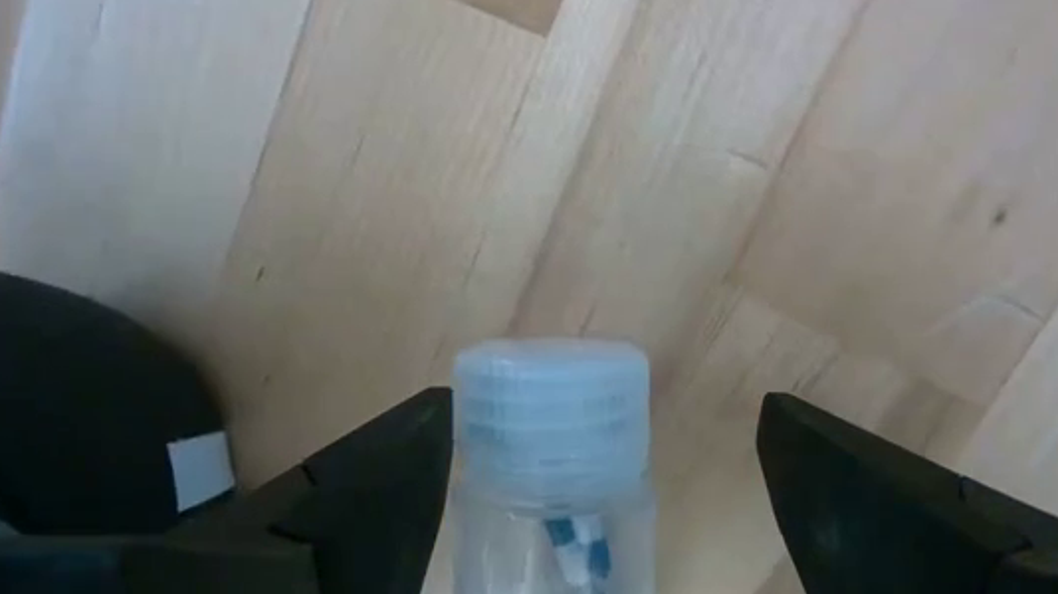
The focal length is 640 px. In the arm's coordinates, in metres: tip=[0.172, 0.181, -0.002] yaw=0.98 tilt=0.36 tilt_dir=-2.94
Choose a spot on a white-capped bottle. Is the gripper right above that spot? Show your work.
White-capped bottle: pixel (551, 395)
Going straight down, the gripper lands at: (610, 420)
Offset right in the picture ≈ -0.010 m
Offset up in the picture ≈ 0.006 m
Picture right, in the arm's axes = (cos(yaw), sin(yaw)) = (cos(0.98), sin(0.98)) = (0.557, 0.830)
Picture up, in the arm's axes = (-sin(yaw), cos(yaw)) = (-0.830, 0.557)
Move = offset right × picture right + offset up × picture up = -0.010 × (0.557, 0.830) + 0.006 × (-0.830, 0.557) = (-0.011, -0.005) m
New position = tip + move = (0.172, 0.181) + (-0.011, -0.005) = (0.161, 0.176) m
Length of the move = √((-0.011)² + (-0.005)²) = 0.012 m
Lined up (within 0.02 m)? 0.012 < 0.02, so yes
